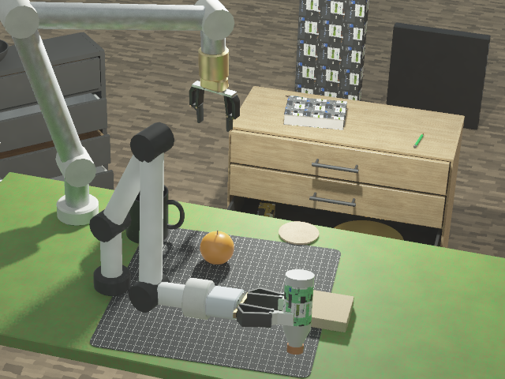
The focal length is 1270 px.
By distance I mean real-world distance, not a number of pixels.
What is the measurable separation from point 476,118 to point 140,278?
9.111ft

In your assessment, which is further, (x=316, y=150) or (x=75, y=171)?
(x=316, y=150)

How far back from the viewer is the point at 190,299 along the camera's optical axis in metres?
2.266

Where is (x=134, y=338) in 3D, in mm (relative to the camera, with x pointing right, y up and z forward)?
(-219, -277, 2365)

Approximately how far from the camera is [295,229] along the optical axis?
270.3cm

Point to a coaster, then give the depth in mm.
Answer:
[298,233], 2690 mm

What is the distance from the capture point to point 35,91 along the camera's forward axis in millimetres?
2540

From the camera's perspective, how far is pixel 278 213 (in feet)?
12.640

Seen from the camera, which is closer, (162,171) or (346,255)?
(162,171)

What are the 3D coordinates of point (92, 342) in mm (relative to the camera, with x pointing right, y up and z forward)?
(-295, -282, 2351)

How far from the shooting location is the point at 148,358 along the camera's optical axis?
2316mm

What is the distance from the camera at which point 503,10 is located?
5.911 m

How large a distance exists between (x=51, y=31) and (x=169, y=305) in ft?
11.293

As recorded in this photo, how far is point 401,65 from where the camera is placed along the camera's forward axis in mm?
4814

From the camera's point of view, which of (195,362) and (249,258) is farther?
(249,258)

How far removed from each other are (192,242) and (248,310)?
439 mm

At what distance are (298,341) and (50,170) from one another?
1844 mm

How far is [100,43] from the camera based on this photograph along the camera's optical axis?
17.886ft
